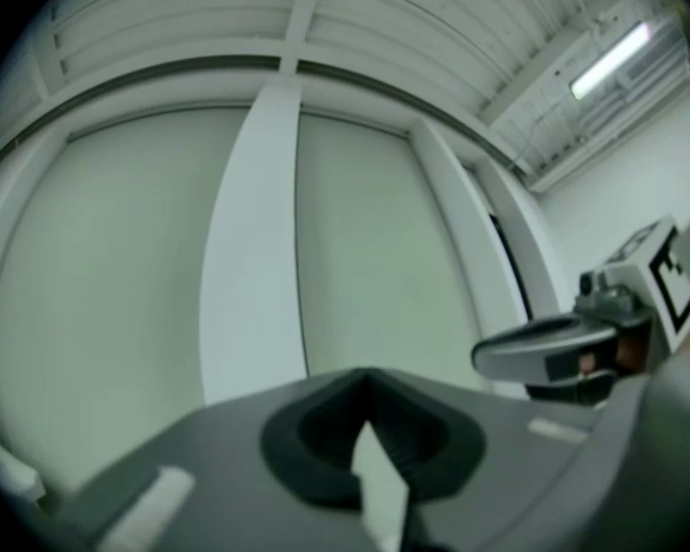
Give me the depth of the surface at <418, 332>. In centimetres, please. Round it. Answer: 62
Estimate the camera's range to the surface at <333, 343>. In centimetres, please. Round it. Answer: 53
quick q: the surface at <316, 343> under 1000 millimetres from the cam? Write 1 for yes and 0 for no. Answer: 1
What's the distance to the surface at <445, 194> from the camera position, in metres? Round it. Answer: 0.91
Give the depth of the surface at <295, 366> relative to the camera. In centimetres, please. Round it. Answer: 34
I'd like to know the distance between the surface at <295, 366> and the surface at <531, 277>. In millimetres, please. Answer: 1709
